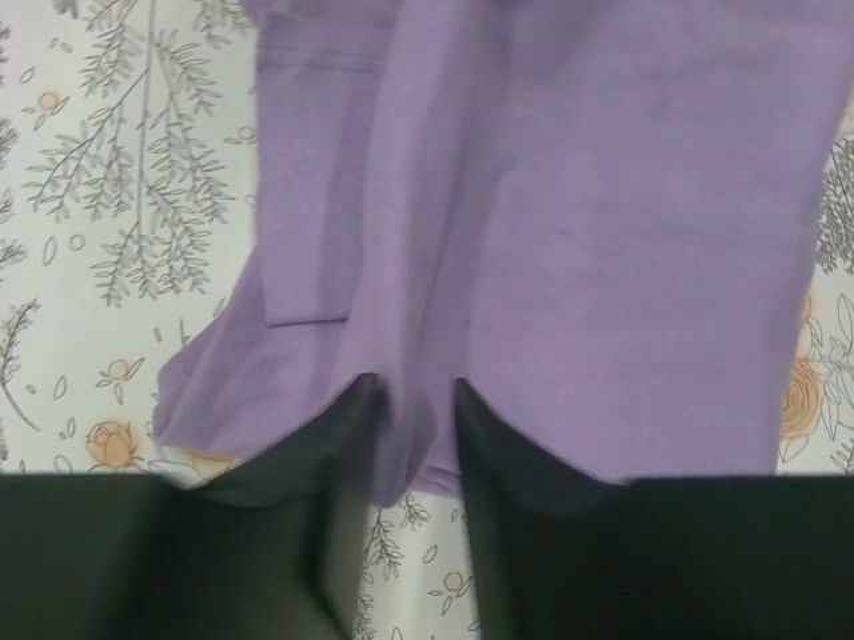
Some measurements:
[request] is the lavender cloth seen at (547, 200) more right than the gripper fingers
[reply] yes
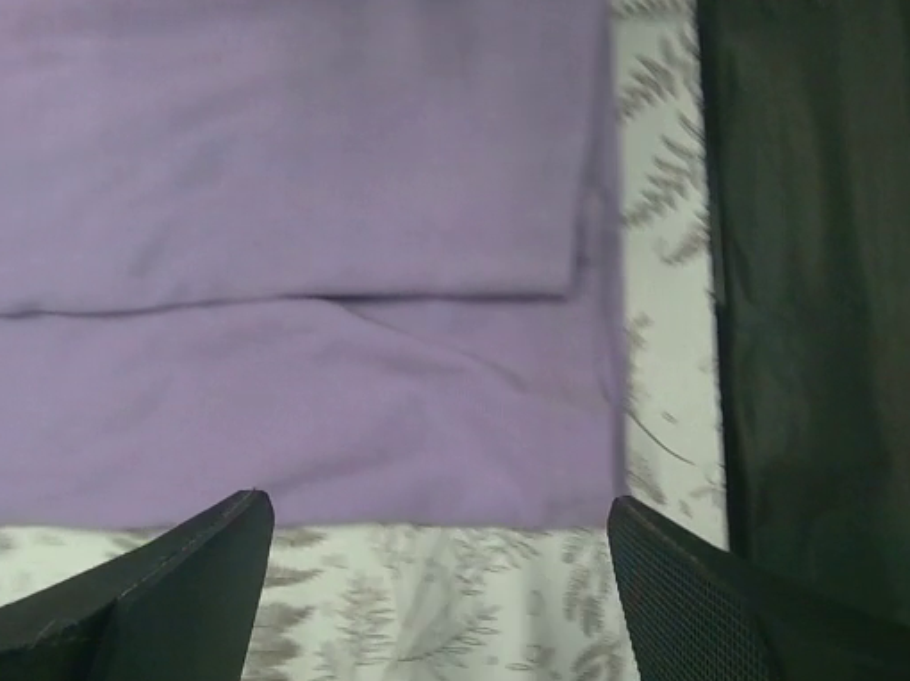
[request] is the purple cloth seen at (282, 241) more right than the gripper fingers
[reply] no
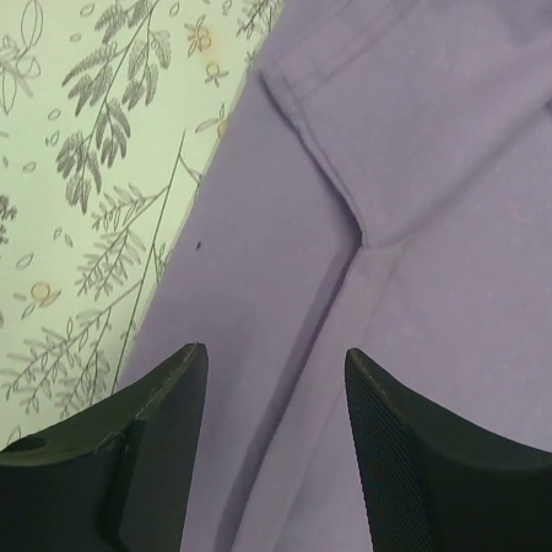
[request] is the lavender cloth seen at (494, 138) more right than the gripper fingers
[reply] yes
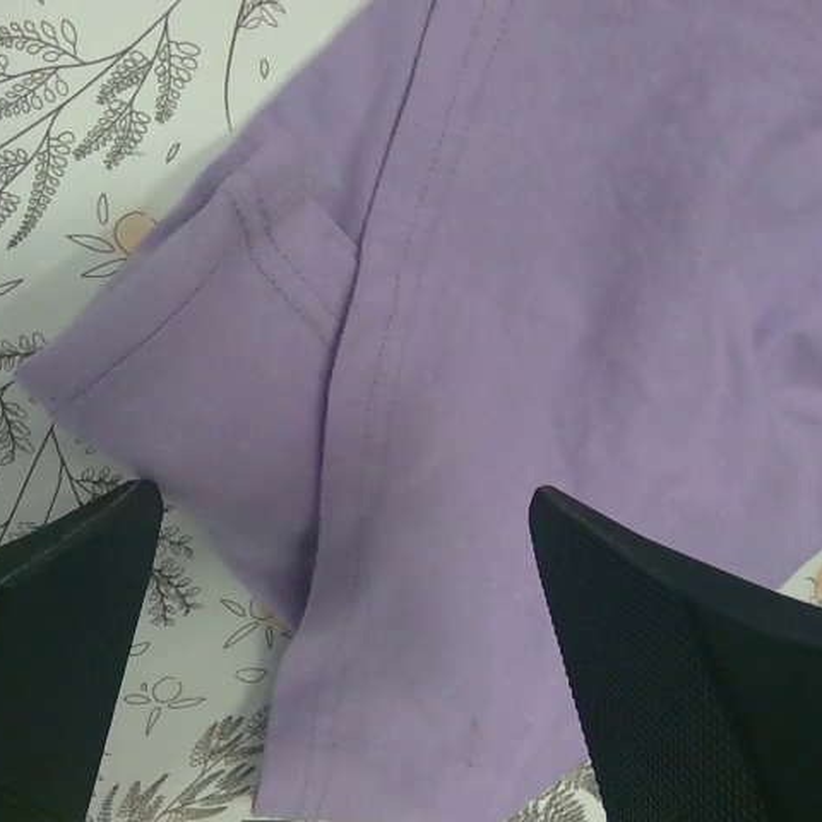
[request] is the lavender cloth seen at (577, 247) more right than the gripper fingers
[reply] yes
